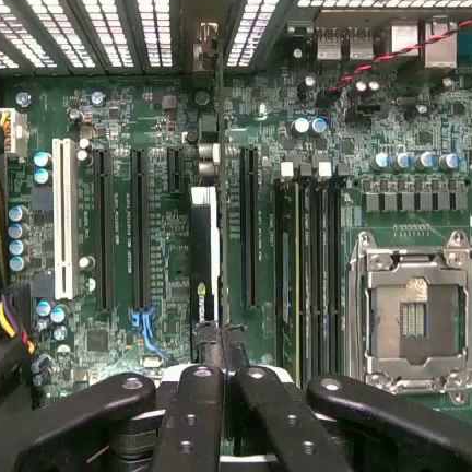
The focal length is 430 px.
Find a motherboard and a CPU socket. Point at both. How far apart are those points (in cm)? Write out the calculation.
Motherboard: pixel (280, 203), depth ≈ 24.4 cm
CPU socket: pixel (416, 292), depth ≈ 24.5 cm
Gap in the image plane ≈ 9.4 cm
Depth gap = 24.5 − 24.4 = 0.1 cm
Straight-line distance = √(gap in the image plane² + depth gap²) = √(9.4² + 0.1²) = 9.4 cm
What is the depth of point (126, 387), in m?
0.101
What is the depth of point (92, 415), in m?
0.090
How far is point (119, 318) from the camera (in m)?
0.242
